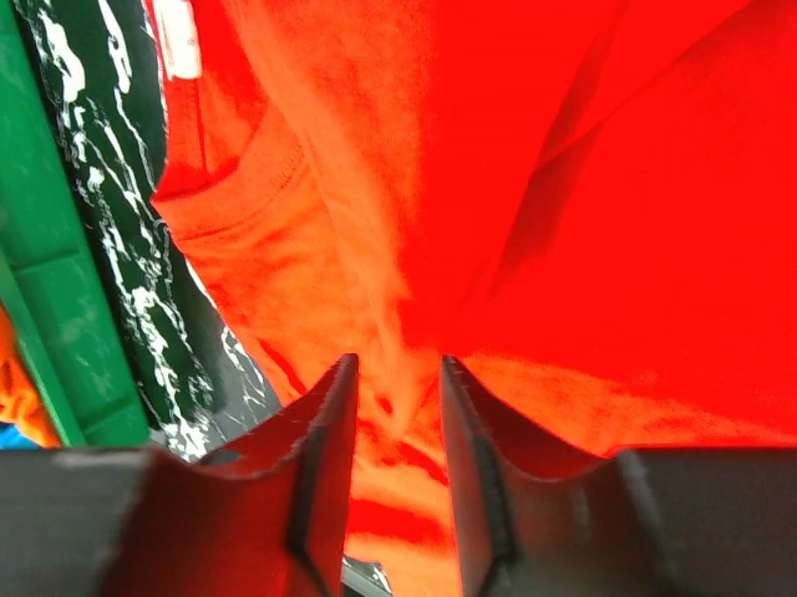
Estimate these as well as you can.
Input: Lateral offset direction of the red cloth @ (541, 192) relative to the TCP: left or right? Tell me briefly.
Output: Right, as far as I can tell.
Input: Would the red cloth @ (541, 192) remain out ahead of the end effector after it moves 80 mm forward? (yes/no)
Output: No
